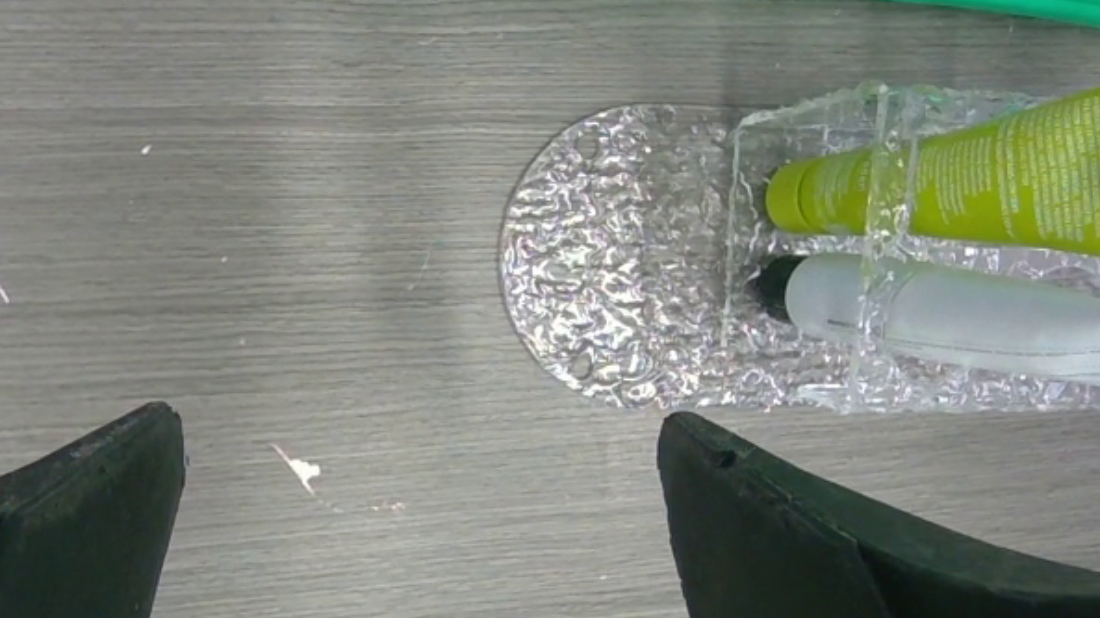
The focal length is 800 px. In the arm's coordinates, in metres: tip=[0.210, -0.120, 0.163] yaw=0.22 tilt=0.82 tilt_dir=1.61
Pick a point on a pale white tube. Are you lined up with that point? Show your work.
Pale white tube: at (974, 320)
Where the gripper would land if lowered straight down: (347, 349)
Offset right in the picture ~ 0.162 m
Offset up in the picture ~ 0.015 m
Picture right, in the arm's axes = (cos(yaw), sin(yaw)) = (cos(0.22), sin(0.22)) = (0.976, 0.218)
Picture up, in the arm's axes = (-sin(yaw), cos(yaw)) = (-0.218, 0.976)
Move = offset right * picture right + offset up * picture up = 0.162 * (0.976, 0.218) + 0.015 * (-0.218, 0.976) = (0.155, 0.050) m
Goal = tip + move = (0.210, -0.120) + (0.155, 0.050) = (0.365, -0.070) m
Length of the move = sqrt(0.155**2 + 0.050**2) = 0.163 m
Lined up (within 0.02 m)? 0.163 >= 0.02, so no
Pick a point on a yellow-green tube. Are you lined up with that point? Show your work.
Yellow-green tube: at (1084, 175)
Where the gripper would land if lowered straight down: (347, 349)
Offset right in the picture ~ 0.169 m
Offset up in the picture ~ 0.052 m
Picture right, in the arm's axes = (cos(yaw), sin(yaw)) = (cos(0.22), sin(0.22)) = (0.976, 0.218)
Picture up, in the arm's axes = (-sin(yaw), cos(yaw)) = (-0.218, 0.976)
Move = offset right * picture right + offset up * picture up = 0.169 * (0.976, 0.218) + 0.052 * (-0.218, 0.976) = (0.154, 0.088) m
Goal = tip + move = (0.210, -0.120) + (0.154, 0.088) = (0.364, -0.032) m
Length of the move = sqrt(0.154**2 + 0.088**2) = 0.177 m
Lined up (within 0.02 m)? 0.177 >= 0.02, so no
